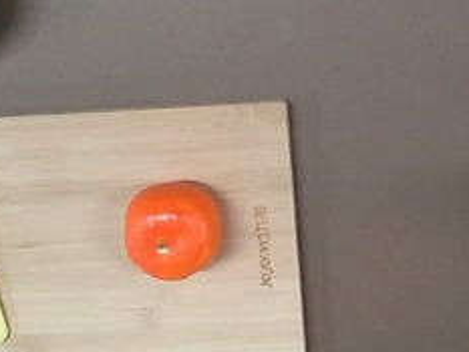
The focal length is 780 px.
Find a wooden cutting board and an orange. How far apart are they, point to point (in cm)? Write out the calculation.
Wooden cutting board: pixel (55, 176), depth ≈ 63.1 cm
Orange: pixel (172, 220), depth ≈ 57.3 cm
Offset in the image plane ≈ 11.2 cm
Depth offset = 63.1 - 57.3 = 5.8 cm
Distance = √(offset in the image plane² + depth offset²) = √(11.2² + 5.8²) = 12.6 cm
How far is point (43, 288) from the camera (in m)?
0.65
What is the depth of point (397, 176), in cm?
63.9
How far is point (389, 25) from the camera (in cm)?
62.0
